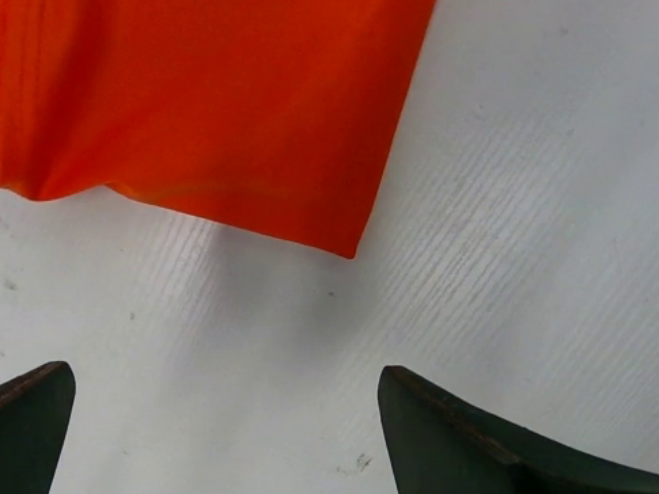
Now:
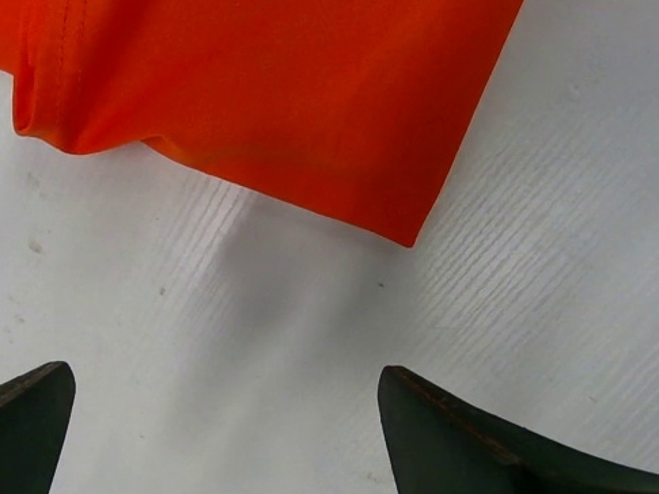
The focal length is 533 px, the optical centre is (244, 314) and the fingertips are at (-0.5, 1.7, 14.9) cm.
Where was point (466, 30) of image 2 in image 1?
[377, 69]
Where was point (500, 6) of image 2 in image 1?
[403, 46]
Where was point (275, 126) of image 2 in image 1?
[220, 162]
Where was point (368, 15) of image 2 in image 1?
[291, 61]
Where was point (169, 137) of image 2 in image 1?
[124, 180]
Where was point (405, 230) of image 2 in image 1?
[346, 243]
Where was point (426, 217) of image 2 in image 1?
[363, 231]
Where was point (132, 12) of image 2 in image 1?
[82, 71]
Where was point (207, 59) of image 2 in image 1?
[153, 107]
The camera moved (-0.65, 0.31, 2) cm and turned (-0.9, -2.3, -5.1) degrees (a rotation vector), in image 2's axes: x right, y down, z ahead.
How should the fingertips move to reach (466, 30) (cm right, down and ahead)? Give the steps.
Same point in image 1: (377, 69)
Lens distortion: small
Corrected for the turn = (377, 69) rotated by (0.9, 2.3, 5.1) degrees = (423, 70)
Disparity in x = 423 - 466 = -43 px
Pixels from centre = 423 - 244 = 179 px
Depth = (focal length * move right - pixels from centre * move ahead) / disparity = (533 * (-0.65) - 179 * 2) / (-43) = (-346.45 - 358) / (-43) = -704.45 / (-43) = 16.4 cm
Right of the camera: about 6.9 cm
Down from the camera: about -8.9 cm
Offset = (right, down, depth) - fingertips = (6.9, -8.9, 16.4) - (-0.5, 1.7, 14.9) = (7.4, -10.6, 1.5) cm
Between the fingers? no
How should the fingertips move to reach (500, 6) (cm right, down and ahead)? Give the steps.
Same point in image 1: (403, 46)
Lens distortion: small
Corrected for the turn = (403, 46) rotated by (0.9, 2.3, 5.1) degrees = (452, 48)
Disparity in x = 452 - 500 = -48 px
Pixels from centre = 452 - 244 = 208 px
Depth = (focal length * move right - pixels from centre * move ahead) / disparity = (533 * (-0.65) - 208 * 2) / (-48) = (-346.45 - 416) / (-48) = -762.45 / (-48) = 15.9 cm
Right of the camera: about 7.8 cm
Down from the camera: about -9.3 cm
Offset = (right, down, depth) - fingertips = (7.8, -9.3, 15.9) - (-0.5, 1.7, 14.9) = (8.3, -11.0, 1.0) cm
Between the fingers? no
